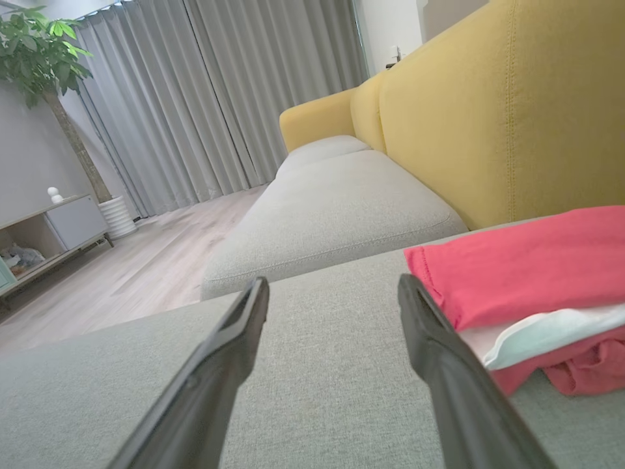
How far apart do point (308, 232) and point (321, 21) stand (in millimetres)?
3276

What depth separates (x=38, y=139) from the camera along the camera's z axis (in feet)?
9.197

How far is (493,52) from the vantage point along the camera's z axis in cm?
49.2

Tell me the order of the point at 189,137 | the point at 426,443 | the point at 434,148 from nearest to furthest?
1. the point at 426,443
2. the point at 434,148
3. the point at 189,137

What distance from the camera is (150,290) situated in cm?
163.8

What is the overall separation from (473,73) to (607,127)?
221 millimetres

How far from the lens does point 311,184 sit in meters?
1.056

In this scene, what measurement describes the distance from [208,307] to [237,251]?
0.253 meters

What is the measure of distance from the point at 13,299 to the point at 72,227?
2.058 ft

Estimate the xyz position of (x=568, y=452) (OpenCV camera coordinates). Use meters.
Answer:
(0.131, 0.111, 0.144)

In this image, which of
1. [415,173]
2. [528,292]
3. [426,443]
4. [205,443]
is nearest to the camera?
[205,443]

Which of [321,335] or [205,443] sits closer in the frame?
[205,443]

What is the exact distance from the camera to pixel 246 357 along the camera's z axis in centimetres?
8.5

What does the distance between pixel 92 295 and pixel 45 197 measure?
1452 mm

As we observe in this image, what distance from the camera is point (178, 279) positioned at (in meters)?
1.664

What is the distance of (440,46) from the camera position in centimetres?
72.0

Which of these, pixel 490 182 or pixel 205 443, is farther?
pixel 490 182

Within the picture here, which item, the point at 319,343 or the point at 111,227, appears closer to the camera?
the point at 319,343

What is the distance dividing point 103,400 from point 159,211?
12.854 feet

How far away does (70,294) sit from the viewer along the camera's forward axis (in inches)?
77.04

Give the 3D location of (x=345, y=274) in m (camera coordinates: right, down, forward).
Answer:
(0.042, 0.051, 0.399)

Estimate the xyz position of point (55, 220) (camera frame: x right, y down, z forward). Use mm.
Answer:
(-1840, -98, 2364)

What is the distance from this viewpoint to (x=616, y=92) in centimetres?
44.7
